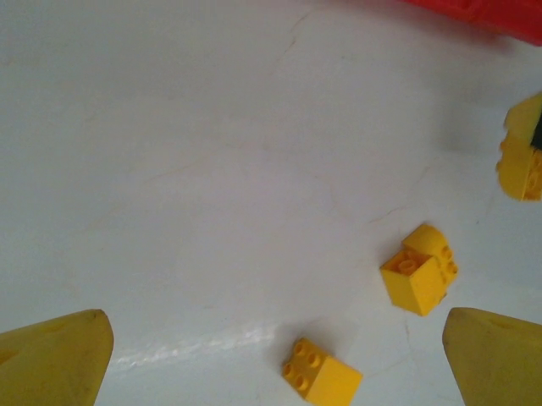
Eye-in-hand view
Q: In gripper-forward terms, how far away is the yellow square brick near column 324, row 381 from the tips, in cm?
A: 7.5 centimeters
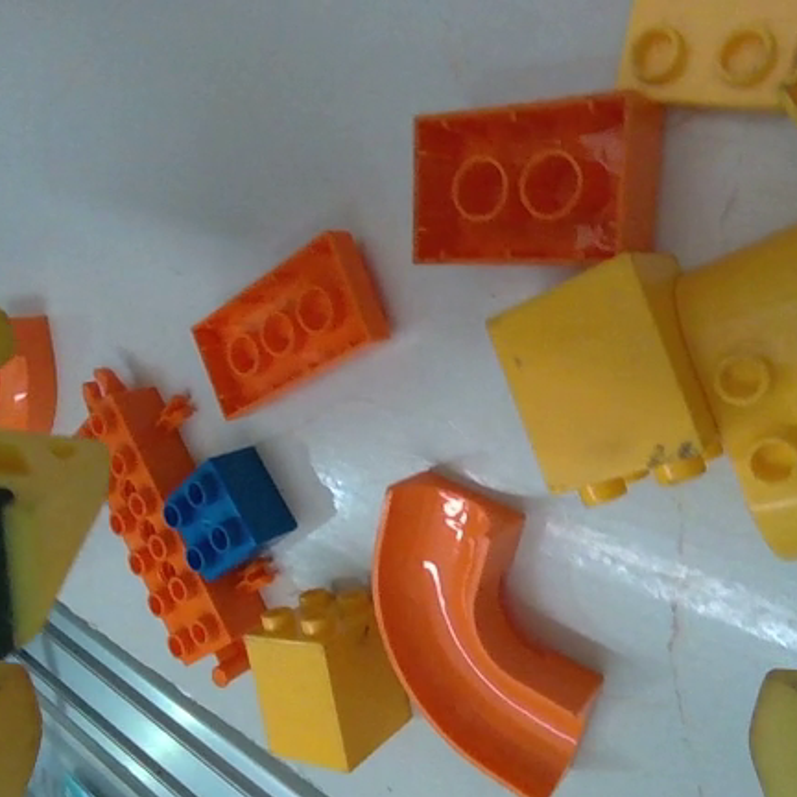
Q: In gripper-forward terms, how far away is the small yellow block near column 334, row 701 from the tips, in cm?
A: 7.5 centimeters
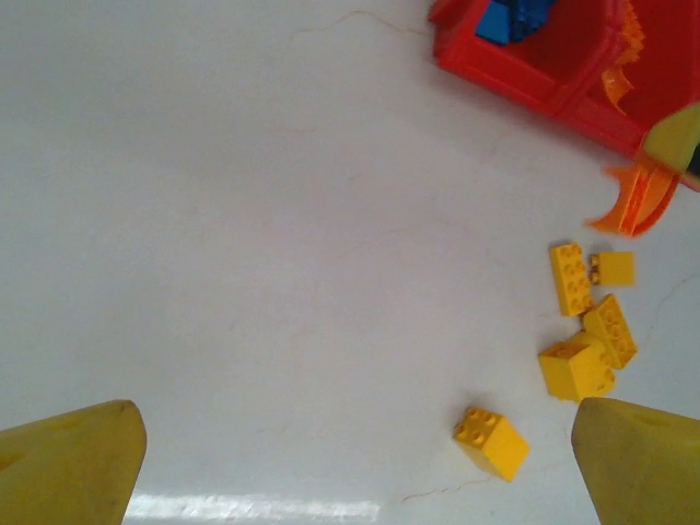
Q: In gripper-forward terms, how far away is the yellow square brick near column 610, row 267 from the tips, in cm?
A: 28.9 centimeters
